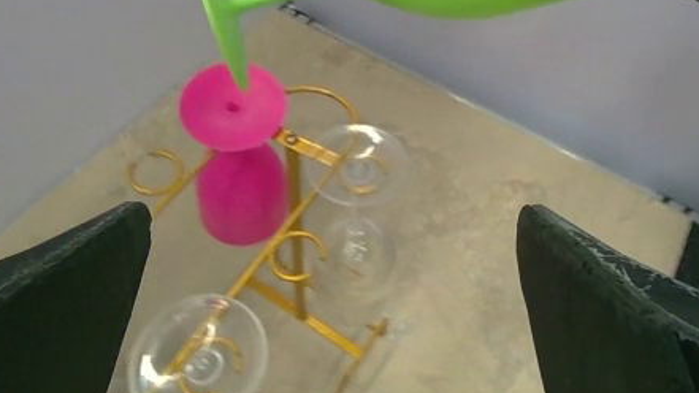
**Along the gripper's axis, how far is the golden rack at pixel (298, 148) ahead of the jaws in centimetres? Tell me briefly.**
Estimated 18.8 cm.

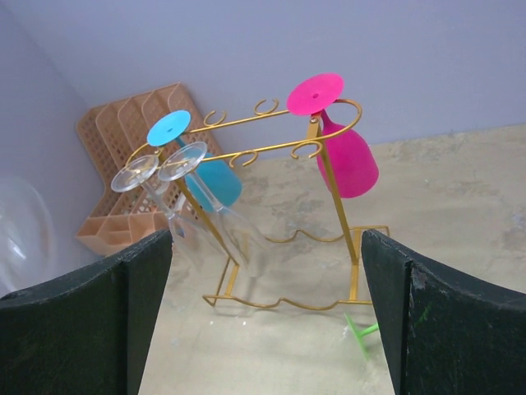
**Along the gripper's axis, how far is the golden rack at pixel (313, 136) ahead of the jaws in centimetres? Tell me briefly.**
Estimated 19.1 cm.

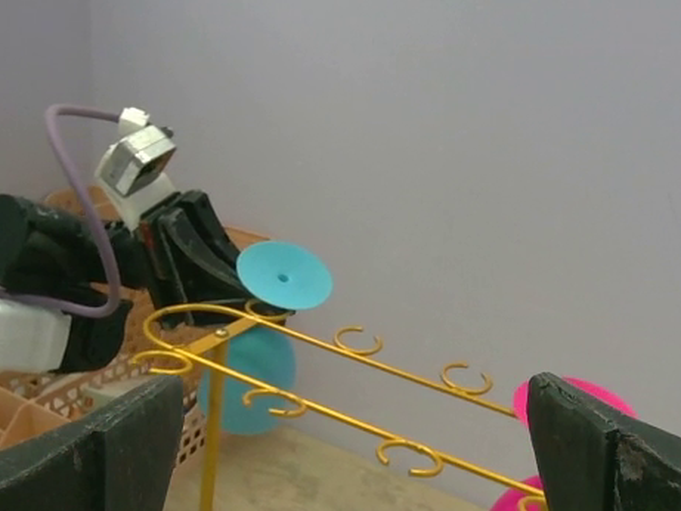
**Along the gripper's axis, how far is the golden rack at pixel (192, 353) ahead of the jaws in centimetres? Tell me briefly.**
Estimated 12.7 cm.

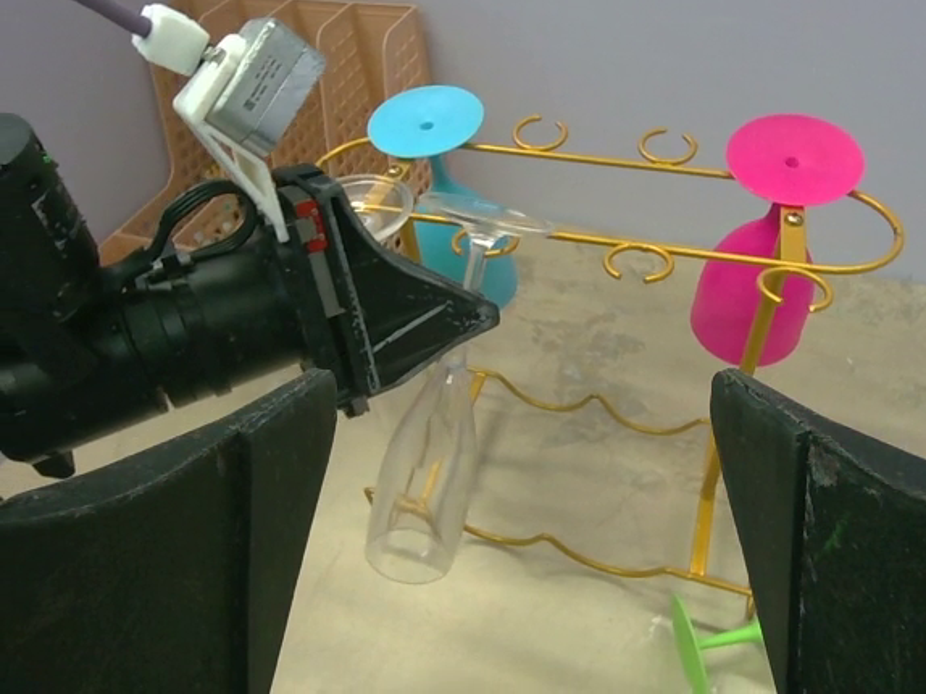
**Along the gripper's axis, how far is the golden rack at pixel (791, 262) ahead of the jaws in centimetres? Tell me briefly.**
Estimated 12.8 cm.

